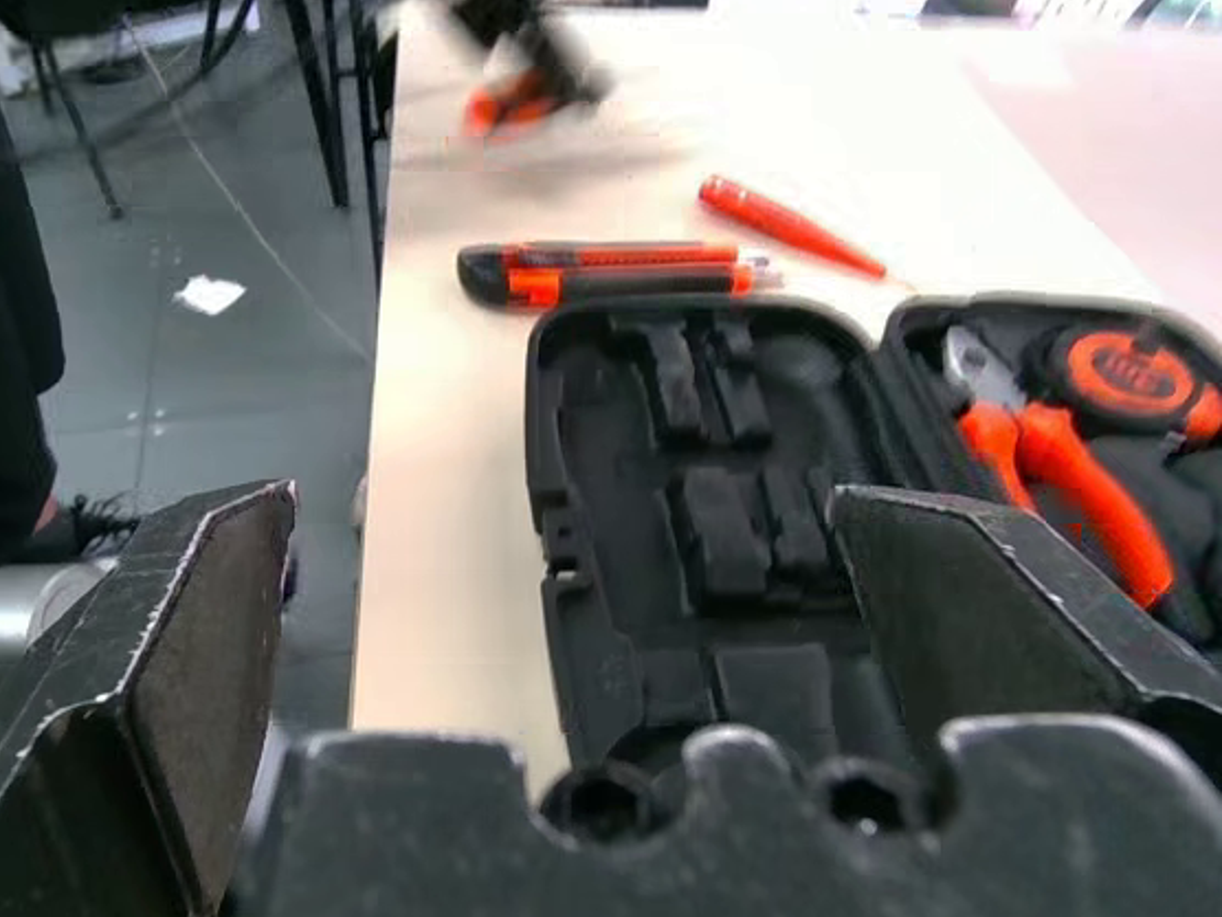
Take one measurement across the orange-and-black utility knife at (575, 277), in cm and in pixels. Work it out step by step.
True span ≈ 15.1 cm
Opposite edges: (460, 277), (776, 277)
Span in pixels = 776 - 460 = 316 px
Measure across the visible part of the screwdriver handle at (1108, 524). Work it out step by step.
True span ≈ 8.0 cm
Opposite edges: (1023, 411), (1164, 599)
Span in pixels = √((1164 - 1023)² + (599 - 411)²) = 235 px
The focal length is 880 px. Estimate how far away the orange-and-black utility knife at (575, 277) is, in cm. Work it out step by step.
Depth = focal length · true span / span in pixels = 880 · 15.1 / 316 = 42.1 cm
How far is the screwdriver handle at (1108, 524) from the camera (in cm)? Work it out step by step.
Depth = focal length · true span / span in pixels = 880 · 8.0 / 235 = 30.0 cm
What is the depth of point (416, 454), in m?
0.340
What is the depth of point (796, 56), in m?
0.615
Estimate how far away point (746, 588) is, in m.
0.278
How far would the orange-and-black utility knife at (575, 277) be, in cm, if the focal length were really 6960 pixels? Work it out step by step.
Depth = focal length · true span / span in pixels = 6960 · 15.1 / 316 = 332.6 cm
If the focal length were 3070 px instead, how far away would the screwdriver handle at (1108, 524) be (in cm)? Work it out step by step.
Depth = focal length · true span / span in pixels = 3070 · 8.0 / 235 = 104.5 cm
